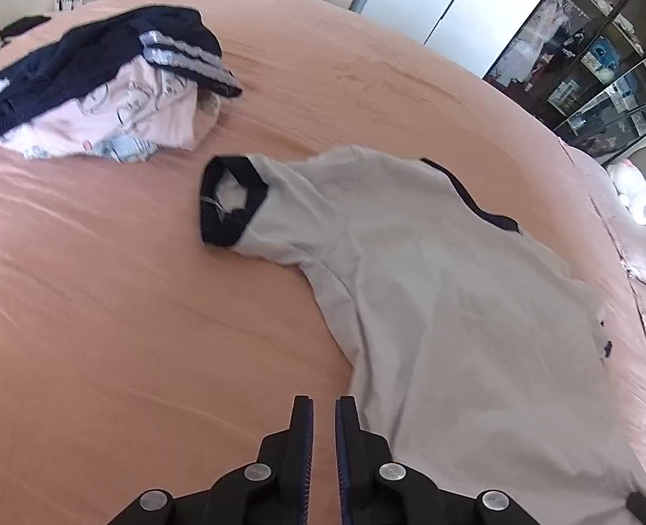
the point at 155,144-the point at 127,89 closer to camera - the point at 127,89
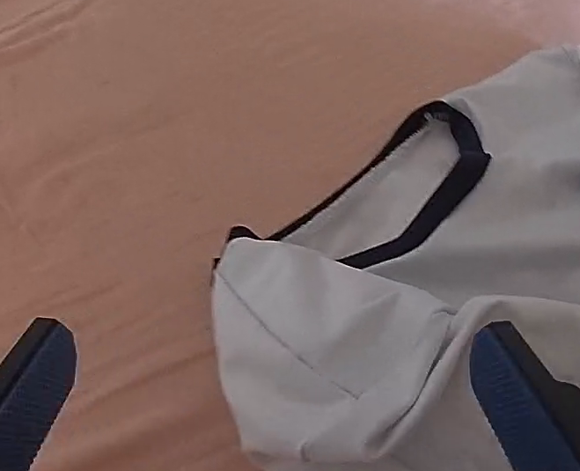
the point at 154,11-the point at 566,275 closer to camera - the point at 566,275
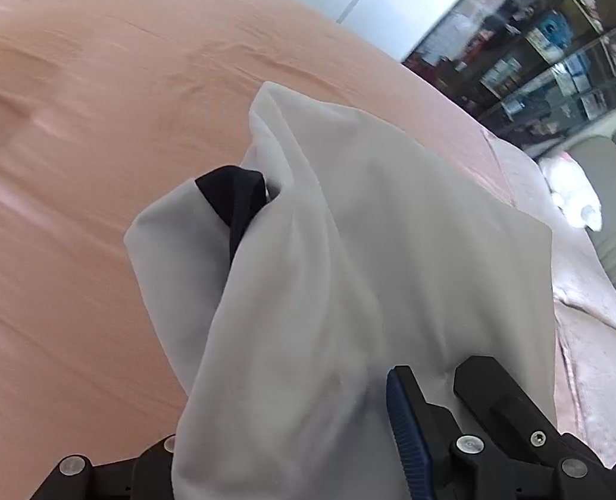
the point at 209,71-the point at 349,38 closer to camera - the point at 209,71
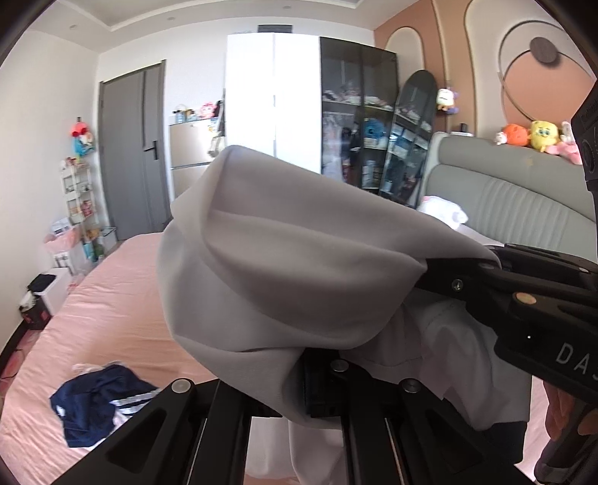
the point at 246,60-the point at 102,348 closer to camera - the point at 102,348
